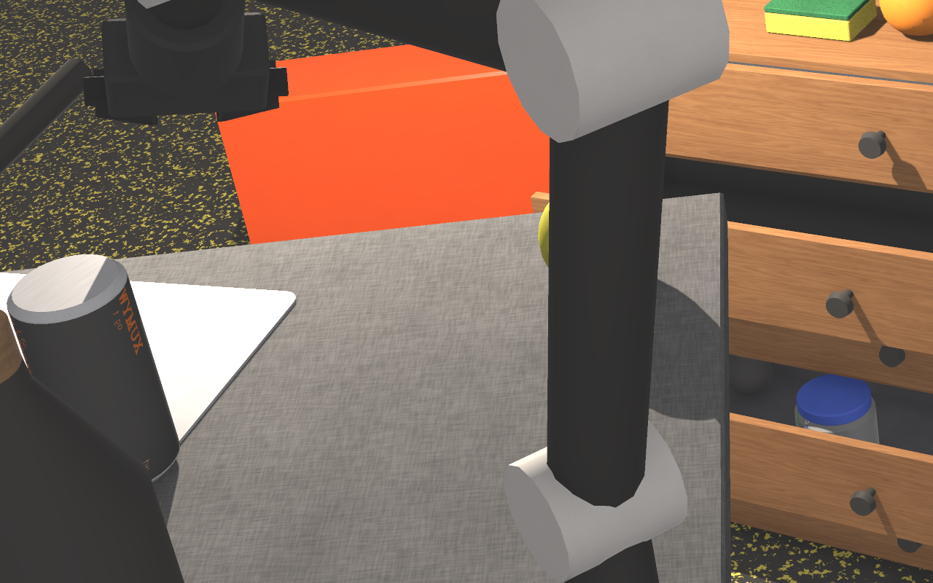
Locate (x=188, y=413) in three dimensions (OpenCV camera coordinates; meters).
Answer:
(-0.162, 0.071, 1.219)

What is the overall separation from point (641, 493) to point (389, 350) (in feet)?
1.35

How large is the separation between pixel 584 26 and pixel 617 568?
0.29m

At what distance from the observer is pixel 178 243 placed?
3.38 metres

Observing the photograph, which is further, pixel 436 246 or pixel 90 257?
pixel 436 246

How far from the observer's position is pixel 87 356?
111.1 cm

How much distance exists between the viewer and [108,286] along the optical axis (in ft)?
3.65

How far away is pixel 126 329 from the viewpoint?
112.1 centimetres

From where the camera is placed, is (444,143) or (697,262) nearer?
(697,262)

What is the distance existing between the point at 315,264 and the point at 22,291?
265mm

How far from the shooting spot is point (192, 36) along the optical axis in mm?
1055

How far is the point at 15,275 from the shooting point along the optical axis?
4.610 ft

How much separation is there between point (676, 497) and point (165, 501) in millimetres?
387

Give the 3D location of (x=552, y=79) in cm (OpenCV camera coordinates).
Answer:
(2.7, -6.8, 67.2)

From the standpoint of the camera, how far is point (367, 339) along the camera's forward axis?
1.26 m

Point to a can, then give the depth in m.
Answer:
[95, 352], 1.111 m

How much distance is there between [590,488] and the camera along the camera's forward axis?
0.84m

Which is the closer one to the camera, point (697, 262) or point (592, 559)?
point (592, 559)
